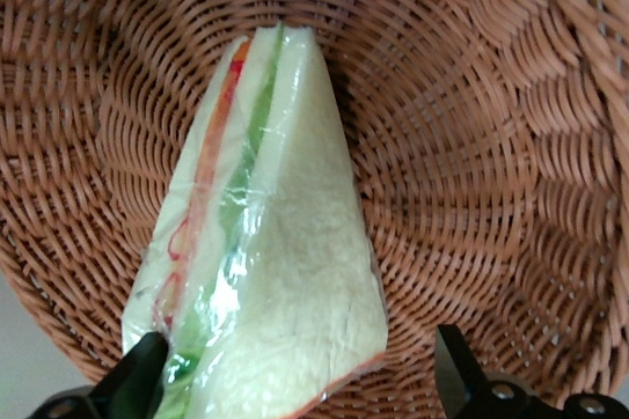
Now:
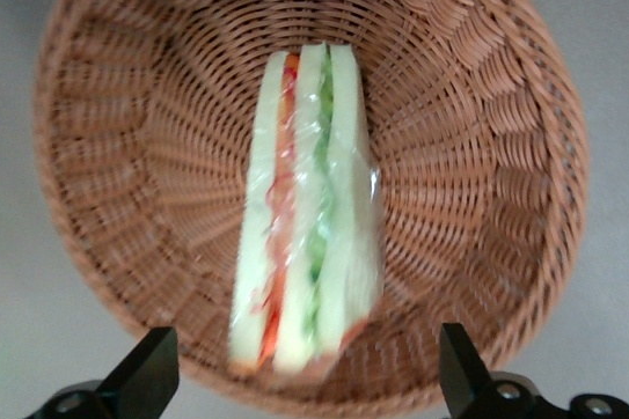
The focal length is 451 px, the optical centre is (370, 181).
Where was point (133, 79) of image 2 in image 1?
[76, 80]
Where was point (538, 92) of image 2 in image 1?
[602, 75]
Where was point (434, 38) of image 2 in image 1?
[448, 7]
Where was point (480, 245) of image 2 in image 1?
[518, 279]
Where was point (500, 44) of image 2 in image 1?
[543, 6]
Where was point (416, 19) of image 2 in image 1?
out of view
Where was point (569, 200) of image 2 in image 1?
out of view
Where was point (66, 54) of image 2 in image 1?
out of view
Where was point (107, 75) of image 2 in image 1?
[38, 78]
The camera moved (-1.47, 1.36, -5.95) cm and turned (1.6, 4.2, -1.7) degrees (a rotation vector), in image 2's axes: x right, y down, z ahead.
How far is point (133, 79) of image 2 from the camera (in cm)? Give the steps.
Match in image 1: (76, 80)
Lens distortion: small
Corrected for the turn = (76, 80) rotated by (-1.6, -4.2, 1.7) degrees = (32, 79)
Disparity in x = 32 − 133 = -101 px
Pixels from centre = 32 − 370 = -338 px
Depth = (focal length × move right − pixels from centre × move ahead) ÷ disparity = (451 × (-1.47) − (-338) × (-5.95)) ÷ (-101) = (-662.97 − 2011.1) ÷ (-101) = -2674.07 ÷ (-101) = 26.5 cm
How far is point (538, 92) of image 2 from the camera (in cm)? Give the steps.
Match in image 1: (602, 75)
Lens distortion: small
Corrected for the turn = (602, 75) rotated by (-1.6, -4.2, 1.7) degrees = (563, 98)
Disparity in x = 563 − 538 = 25 px
Pixels from centre = 563 − 370 = 193 px
Depth = (focal length × move right − pixels from centre × move ahead) ÷ disparity = (451 × (-1.47) − 193 × (-5.95)) ÷ 25 = (-662.97 − (-1148.35)) ÷ 25 = 485.38 ÷ 25 = 19.4 cm
